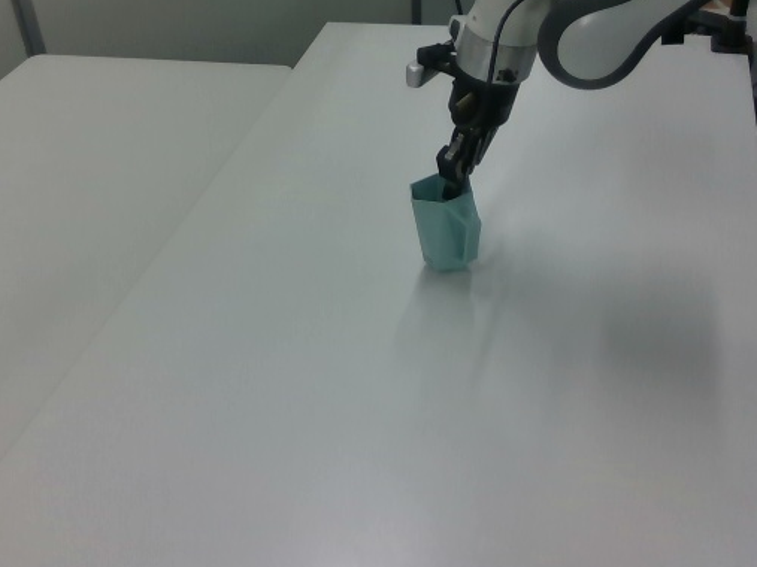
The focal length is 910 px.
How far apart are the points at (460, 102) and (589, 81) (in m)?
0.186
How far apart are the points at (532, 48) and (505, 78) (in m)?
0.042
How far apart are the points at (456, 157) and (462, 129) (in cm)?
3.6
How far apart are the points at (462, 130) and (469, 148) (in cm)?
3.1
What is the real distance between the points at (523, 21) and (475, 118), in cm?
12.8
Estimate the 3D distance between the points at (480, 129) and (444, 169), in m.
0.065
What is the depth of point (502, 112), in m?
1.066
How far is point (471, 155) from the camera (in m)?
1.116
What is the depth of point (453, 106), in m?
1.084
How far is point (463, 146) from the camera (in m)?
1.099
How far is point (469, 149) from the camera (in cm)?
111.0
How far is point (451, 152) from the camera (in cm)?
108.1
